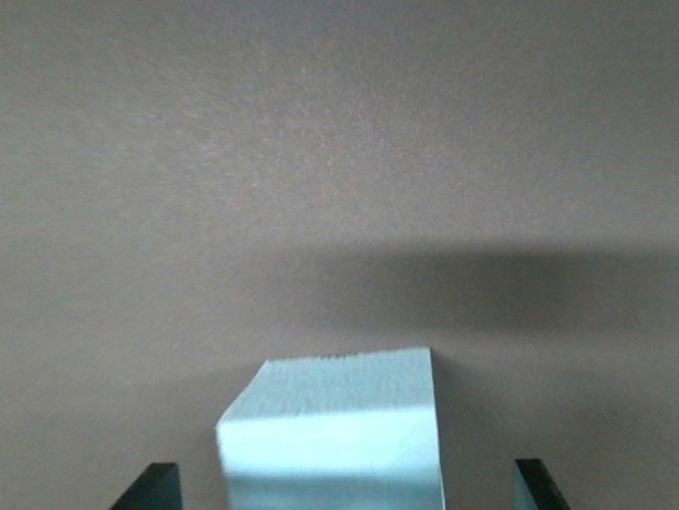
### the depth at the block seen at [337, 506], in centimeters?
Its depth is about 14.4 cm.

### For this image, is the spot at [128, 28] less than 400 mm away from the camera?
Yep

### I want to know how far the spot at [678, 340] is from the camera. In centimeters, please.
Close to 19.2 cm.

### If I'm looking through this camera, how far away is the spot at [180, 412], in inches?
It's 8.4 in away.

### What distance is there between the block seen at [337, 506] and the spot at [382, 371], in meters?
Around 0.048 m, point to point.

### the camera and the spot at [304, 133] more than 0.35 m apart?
Nope

